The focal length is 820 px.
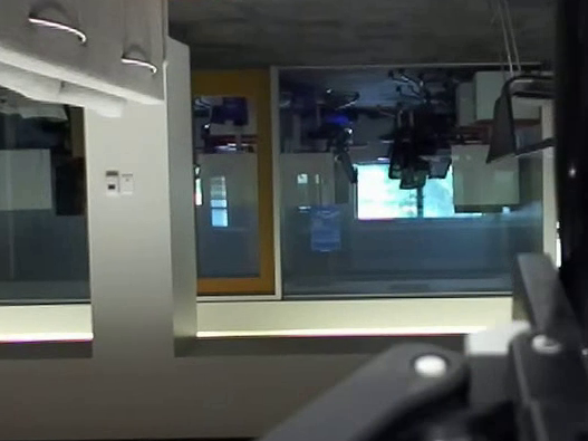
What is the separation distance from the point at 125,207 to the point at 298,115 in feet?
6.560

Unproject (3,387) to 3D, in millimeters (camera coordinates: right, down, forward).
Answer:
(-1716, 1012, 5313)

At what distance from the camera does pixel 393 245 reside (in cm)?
656.5

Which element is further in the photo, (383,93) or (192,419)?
(383,93)

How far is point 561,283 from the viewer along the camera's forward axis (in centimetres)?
14.8

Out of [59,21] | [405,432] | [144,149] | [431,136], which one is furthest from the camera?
[431,136]

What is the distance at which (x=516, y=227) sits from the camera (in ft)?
20.861

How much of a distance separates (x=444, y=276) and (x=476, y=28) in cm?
208.9

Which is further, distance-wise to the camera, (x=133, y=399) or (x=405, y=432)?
(x=133, y=399)

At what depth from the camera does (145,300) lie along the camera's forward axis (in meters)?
5.140

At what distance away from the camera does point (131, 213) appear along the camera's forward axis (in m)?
5.105

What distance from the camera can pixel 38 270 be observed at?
6.492 metres

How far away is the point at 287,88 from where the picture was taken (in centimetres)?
665.6

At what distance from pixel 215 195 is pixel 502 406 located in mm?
6611

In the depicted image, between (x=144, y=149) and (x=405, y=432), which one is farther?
(x=144, y=149)

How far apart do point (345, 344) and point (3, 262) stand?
2.904 meters

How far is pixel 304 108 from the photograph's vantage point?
6.632 m

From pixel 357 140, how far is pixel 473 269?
1399mm

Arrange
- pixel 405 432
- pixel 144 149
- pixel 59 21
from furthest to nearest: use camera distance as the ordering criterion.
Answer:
pixel 144 149, pixel 59 21, pixel 405 432

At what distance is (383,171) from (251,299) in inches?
56.89

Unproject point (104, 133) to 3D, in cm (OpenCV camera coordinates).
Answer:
(-109.0, -51.3, 507.4)

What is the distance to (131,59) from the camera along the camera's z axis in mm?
2646

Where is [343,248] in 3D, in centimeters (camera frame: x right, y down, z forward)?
(40.6, 22.6, 664.3)
